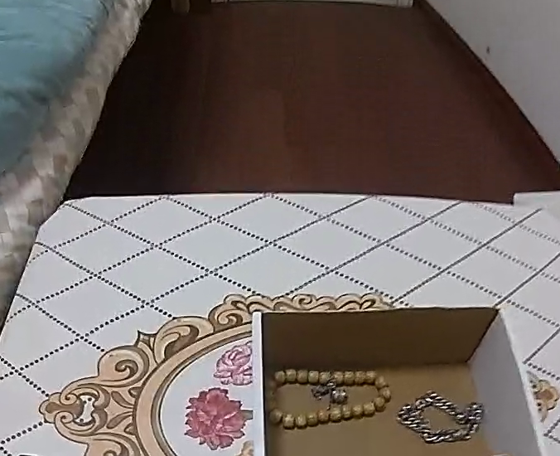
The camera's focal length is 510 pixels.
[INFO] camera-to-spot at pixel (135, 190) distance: 1.20 m
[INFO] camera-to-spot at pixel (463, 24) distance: 1.79 m
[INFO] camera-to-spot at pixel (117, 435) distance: 0.33 m
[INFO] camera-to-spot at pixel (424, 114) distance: 1.50 m
